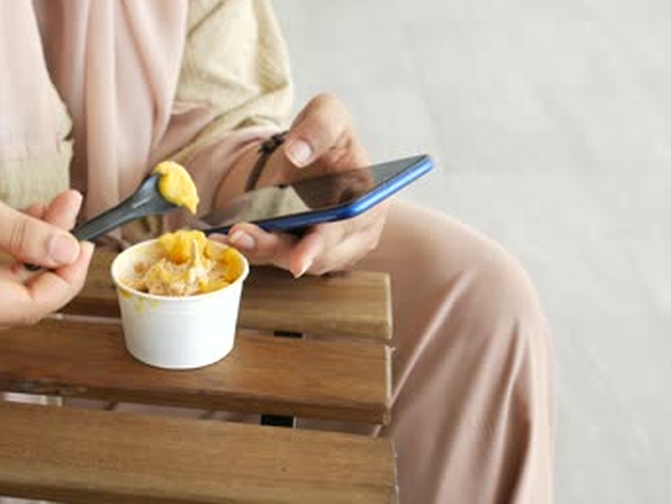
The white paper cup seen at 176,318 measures eighty millimetres across.
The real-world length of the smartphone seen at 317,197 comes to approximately one hundred forty-eight millimetres.
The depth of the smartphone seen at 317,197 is nine hundred ninety-five millimetres.
